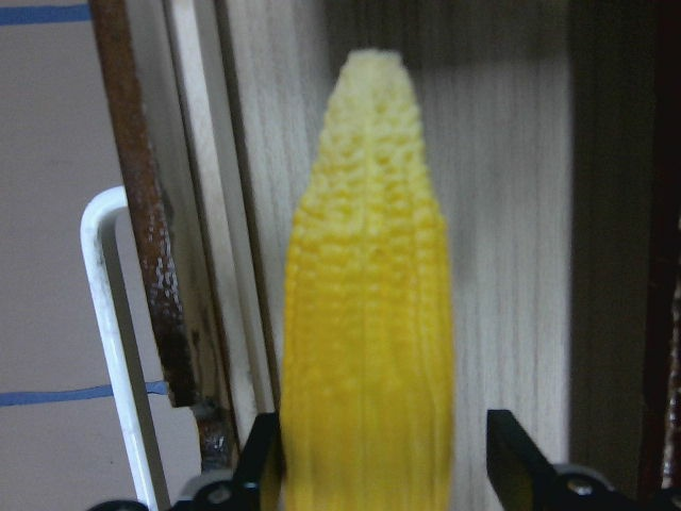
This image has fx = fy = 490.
### In a straight line, how far is the corn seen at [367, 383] from the fingertips in millimetres? Leave out the unit.
24

